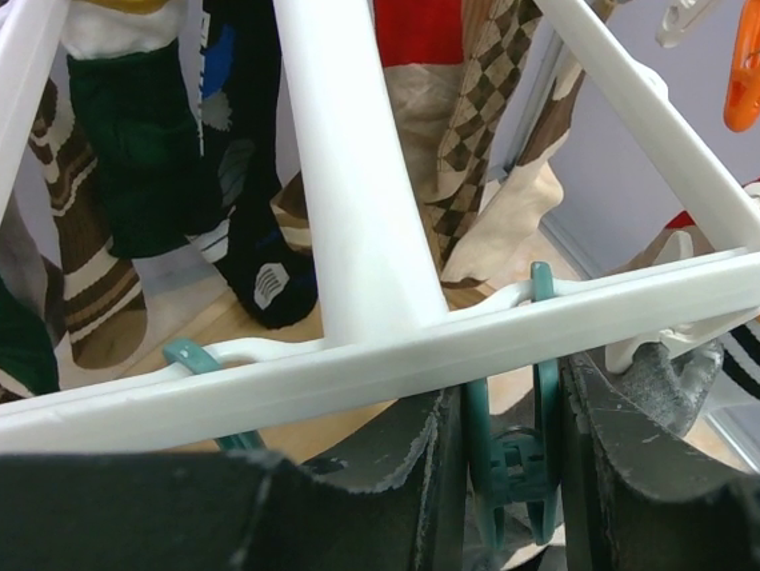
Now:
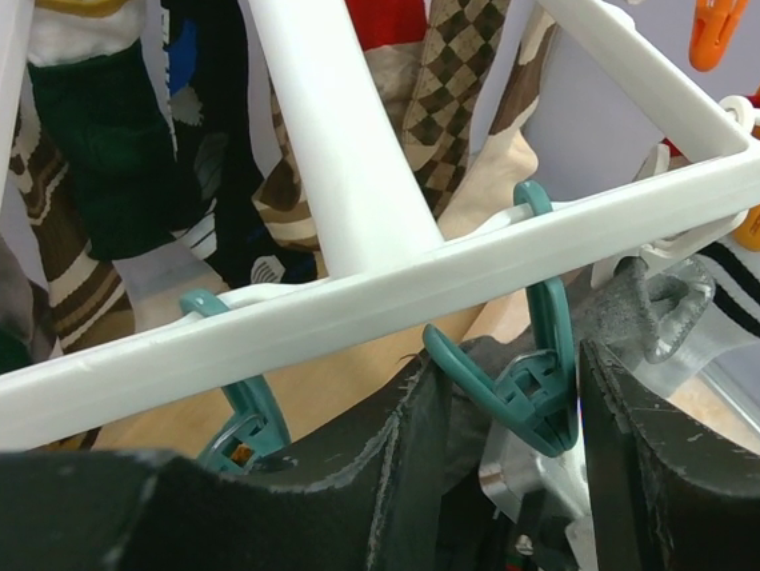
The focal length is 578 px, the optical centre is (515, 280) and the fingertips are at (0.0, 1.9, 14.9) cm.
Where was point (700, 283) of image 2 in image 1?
[709, 350]
